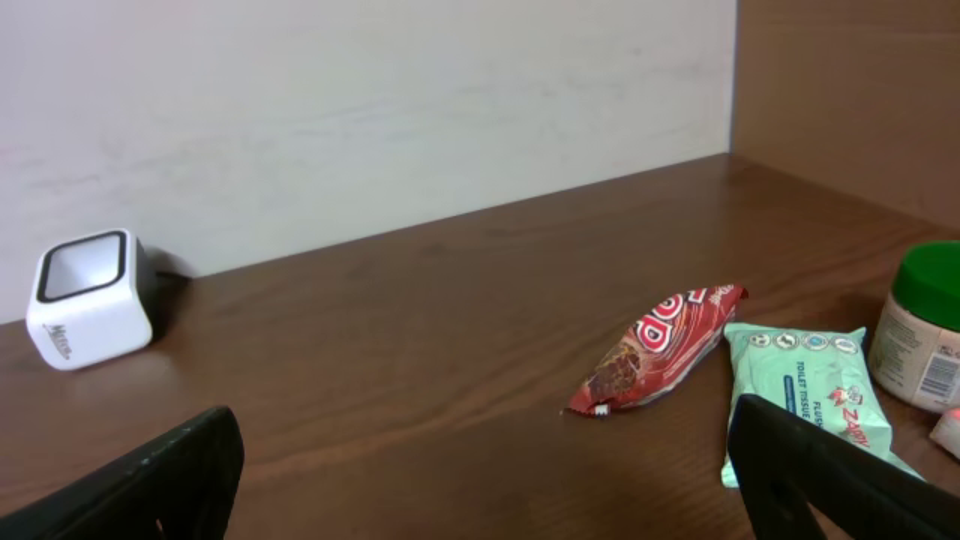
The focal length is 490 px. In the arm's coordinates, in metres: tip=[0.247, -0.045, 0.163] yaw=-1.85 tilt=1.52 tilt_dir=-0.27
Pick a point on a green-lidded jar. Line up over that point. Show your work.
Green-lidded jar: pixel (923, 324)
Going straight down, the gripper lands: below the image
Offset right in the image ≈ 0.233 m
Offset up in the image ≈ 0.159 m
Image right, in the arm's axes = (cos(yaw), sin(yaw)) = (cos(-1.85), sin(-1.85)) = (-0.276, -0.961)
Image up, in the arm's axes = (-sin(yaw), cos(yaw)) = (0.961, -0.276)
Move = offset right × image right + offset up × image up = 0.233 × (-0.276, -0.961) + 0.159 × (0.961, -0.276) = (0.088, -0.268) m
Goal = tip + move = (0.247, -0.045) + (0.088, -0.268) = (0.335, -0.313) m
Distance to move = √(0.088² + (-0.268)²) = 0.282 m
Already lined up (within 0.02 m)? 0.282 ≥ 0.02, so no
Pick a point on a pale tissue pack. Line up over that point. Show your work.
Pale tissue pack: pixel (804, 398)
Going straight down, the gripper lands: below the image
Offset right in the image ≈ 0.170 m
Offset up in the image ≈ 0.149 m
Image right, in the arm's axes = (cos(yaw), sin(yaw)) = (cos(-1.85), sin(-1.85)) = (-0.276, -0.961)
Image up, in the arm's axes = (-sin(yaw), cos(yaw)) = (0.961, -0.276)
Move = offset right × image right + offset up × image up = 0.170 × (-0.276, -0.961) + 0.149 × (0.961, -0.276) = (0.096, -0.204) m
Goal = tip + move = (0.247, -0.045) + (0.096, -0.204) = (0.343, -0.249) m
Distance to move = √(0.096² + (-0.204)²) = 0.225 m
Already lined up (within 0.02 m)? 0.225 ≥ 0.02, so no
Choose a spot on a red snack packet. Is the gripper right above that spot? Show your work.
Red snack packet: pixel (659, 345)
Going straight down, the gripper lands: below the image
Offset right in the image ≈ 0.107 m
Offset up in the image ≈ 0.216 m
Image right, in the arm's axes = (cos(yaw), sin(yaw)) = (cos(-1.85), sin(-1.85)) = (-0.276, -0.961)
Image up, in the arm's axes = (-sin(yaw), cos(yaw)) = (0.961, -0.276)
Move = offset right × image right + offset up × image up = 0.107 × (-0.276, -0.961) + 0.216 × (0.961, -0.276) = (0.178, -0.162) m
Goal = tip + move = (0.247, -0.045) + (0.178, -0.162) = (0.425, -0.207) m
Distance to move = √(0.178² + (-0.162)²) = 0.241 m
Lined up (within 0.02 m)? 0.241 ≥ 0.02, so no
